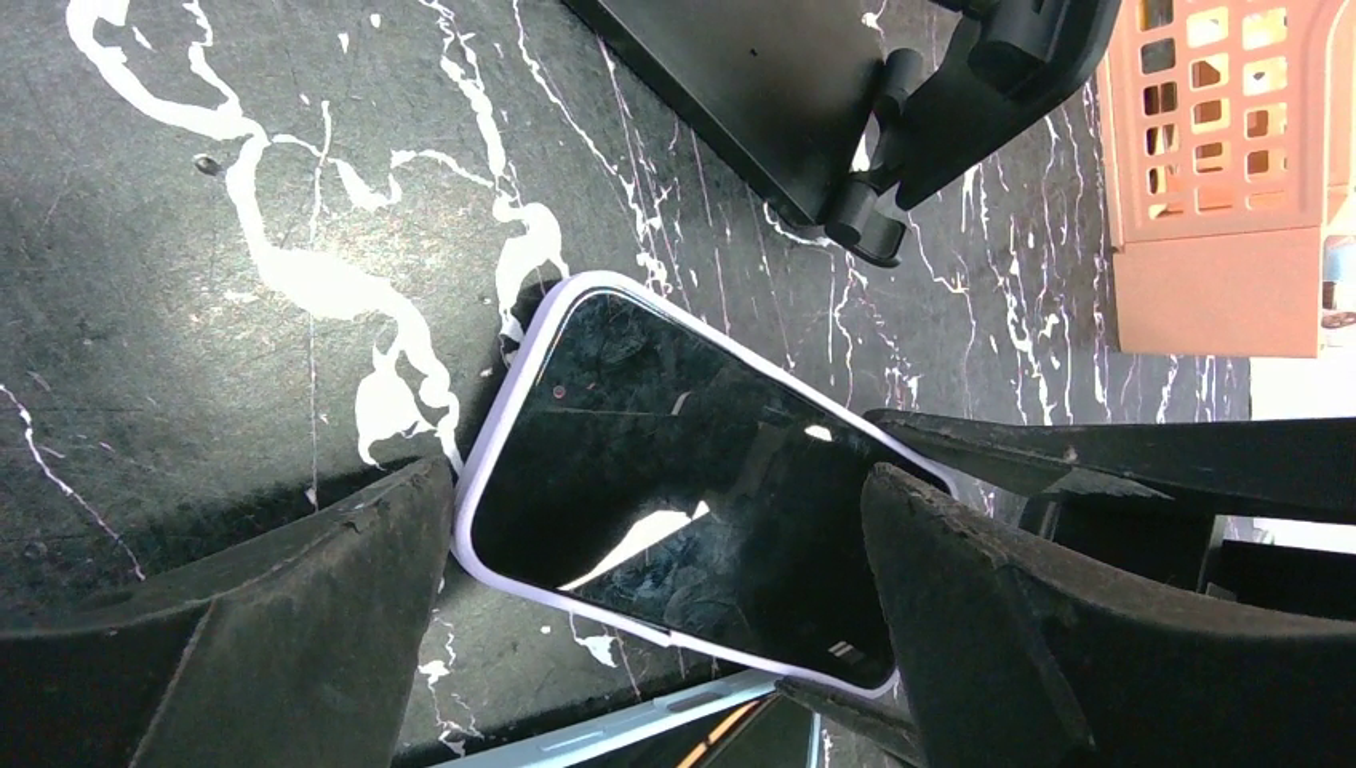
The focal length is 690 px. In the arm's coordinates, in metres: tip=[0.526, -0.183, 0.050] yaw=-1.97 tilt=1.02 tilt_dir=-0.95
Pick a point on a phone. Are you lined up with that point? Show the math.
Phone: pixel (666, 472)
Where the gripper would land, going straight down: (610, 463)
Offset right in the picture ~ 0.015 m
Offset up in the picture ~ -0.004 m
Picture right, in the arm's axes = (cos(yaw), sin(yaw)) = (cos(-1.97), sin(-1.97)) = (-0.389, -0.921)
Picture up, in the arm's axes = (-sin(yaw), cos(yaw)) = (0.921, -0.389)
Move = offset right * picture right + offset up * picture up = 0.015 * (-0.389, -0.921) + (-0.004) * (0.921, -0.389) = (-0.010, -0.012) m
Goal = tip + move = (0.526, -0.183) + (-0.010, -0.012) = (0.516, -0.195) m
Distance to move = sqrt((-0.010)**2 + (-0.012)**2) = 0.016 m
Lined up (within 0.02 m)? 0.016 < 0.02, so yes
